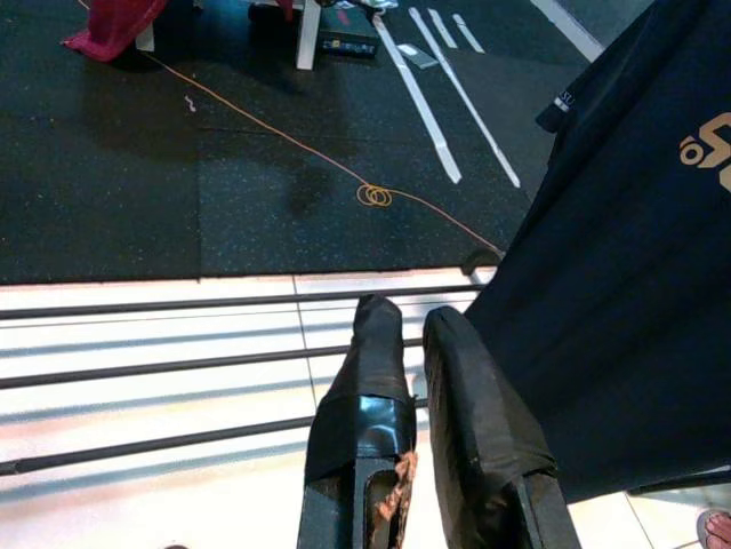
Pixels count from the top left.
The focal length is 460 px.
- Work out how far the surface at (299,58) is from the camera's viewpoint.
(1) 2.7 m (2) 1.4 m (3) 0.7 m
- 2
- Work out how far the surface at (37,213) is from the camera's viewpoint.
(1) 1.3 m (2) 0.9 m
- 2
- Work out how far the surface at (367,29) is from the camera's viewpoint.
(1) 1.5 m (2) 0.3 m (3) 0.8 m (4) 0.5 m
- 1
